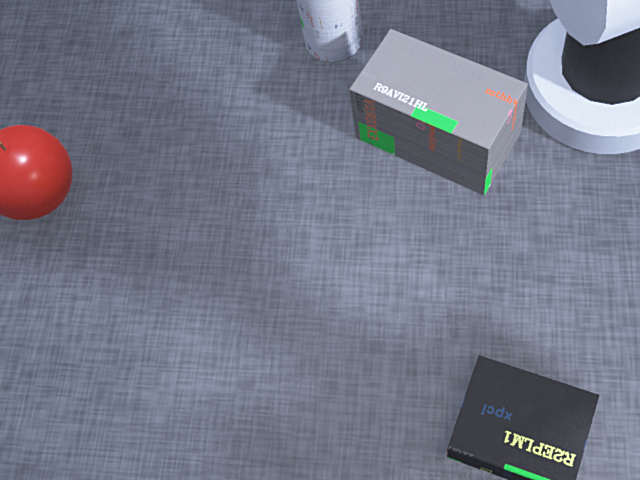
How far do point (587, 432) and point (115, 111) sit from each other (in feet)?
1.610

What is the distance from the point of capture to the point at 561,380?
67.2 cm

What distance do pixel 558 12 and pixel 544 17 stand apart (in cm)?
15.8

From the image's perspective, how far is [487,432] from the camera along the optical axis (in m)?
0.633

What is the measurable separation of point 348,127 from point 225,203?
0.126 m

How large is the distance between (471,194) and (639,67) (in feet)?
0.530

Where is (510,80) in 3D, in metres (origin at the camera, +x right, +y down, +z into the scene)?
(0.148, -0.124, 0.707)

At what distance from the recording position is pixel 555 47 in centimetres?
76.2

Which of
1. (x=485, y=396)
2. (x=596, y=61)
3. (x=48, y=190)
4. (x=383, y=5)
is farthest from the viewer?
(x=383, y=5)

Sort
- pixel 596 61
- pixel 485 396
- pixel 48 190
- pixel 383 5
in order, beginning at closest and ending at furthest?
pixel 485 396 < pixel 596 61 < pixel 48 190 < pixel 383 5

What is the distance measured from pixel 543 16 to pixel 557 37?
0.206ft

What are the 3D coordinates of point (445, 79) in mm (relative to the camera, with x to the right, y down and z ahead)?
(99, -126, 714)

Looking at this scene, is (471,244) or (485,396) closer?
(485,396)

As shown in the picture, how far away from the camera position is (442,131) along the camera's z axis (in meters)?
0.697

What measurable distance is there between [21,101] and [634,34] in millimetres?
540

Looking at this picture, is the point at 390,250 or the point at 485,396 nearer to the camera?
the point at 485,396

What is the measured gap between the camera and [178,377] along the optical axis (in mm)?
707

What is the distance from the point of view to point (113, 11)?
34.69 inches

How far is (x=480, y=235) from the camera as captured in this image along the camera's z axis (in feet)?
2.400

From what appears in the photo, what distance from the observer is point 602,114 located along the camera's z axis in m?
0.728

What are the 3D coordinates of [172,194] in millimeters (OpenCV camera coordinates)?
(-127, -39, 782)

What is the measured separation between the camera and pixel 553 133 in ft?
2.477
